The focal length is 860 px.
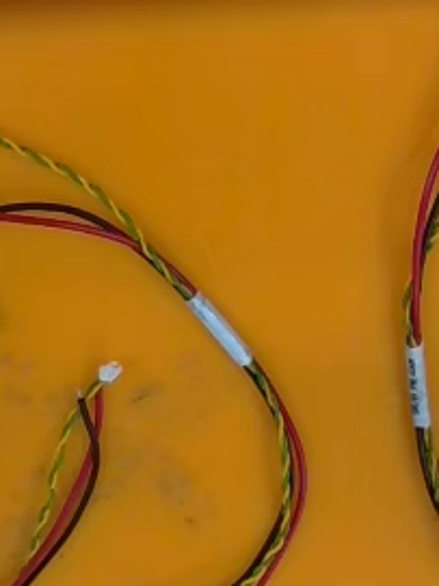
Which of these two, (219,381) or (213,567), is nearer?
(219,381)

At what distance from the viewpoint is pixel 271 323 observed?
22.7 centimetres

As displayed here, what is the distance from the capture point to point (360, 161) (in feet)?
0.69

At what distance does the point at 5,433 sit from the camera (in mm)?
235

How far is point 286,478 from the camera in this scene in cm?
24.4

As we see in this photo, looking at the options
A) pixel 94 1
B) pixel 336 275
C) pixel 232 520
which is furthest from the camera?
pixel 232 520

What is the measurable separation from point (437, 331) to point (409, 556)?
0.07m

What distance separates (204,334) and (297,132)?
5.8 cm

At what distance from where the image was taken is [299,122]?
20.7cm

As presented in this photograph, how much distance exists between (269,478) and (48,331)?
74 millimetres

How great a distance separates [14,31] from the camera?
0.636ft

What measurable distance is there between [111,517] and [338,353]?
80 millimetres

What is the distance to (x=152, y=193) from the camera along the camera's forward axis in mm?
211

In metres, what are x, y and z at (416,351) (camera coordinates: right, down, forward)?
(0.051, 0.015, 0.229)

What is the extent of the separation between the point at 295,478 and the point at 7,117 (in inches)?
4.93

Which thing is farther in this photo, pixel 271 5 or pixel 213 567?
pixel 213 567

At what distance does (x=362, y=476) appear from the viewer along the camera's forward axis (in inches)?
9.71

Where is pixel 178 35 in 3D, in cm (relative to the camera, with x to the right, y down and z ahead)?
(-1.0, -6.1, 19.7)

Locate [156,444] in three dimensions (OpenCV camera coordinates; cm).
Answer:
(-1.8, 4.1, 23.9)

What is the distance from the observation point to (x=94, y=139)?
205 mm

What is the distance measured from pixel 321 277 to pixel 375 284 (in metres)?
0.01

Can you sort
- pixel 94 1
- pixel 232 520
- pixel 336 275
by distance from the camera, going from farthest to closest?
pixel 232 520 → pixel 336 275 → pixel 94 1
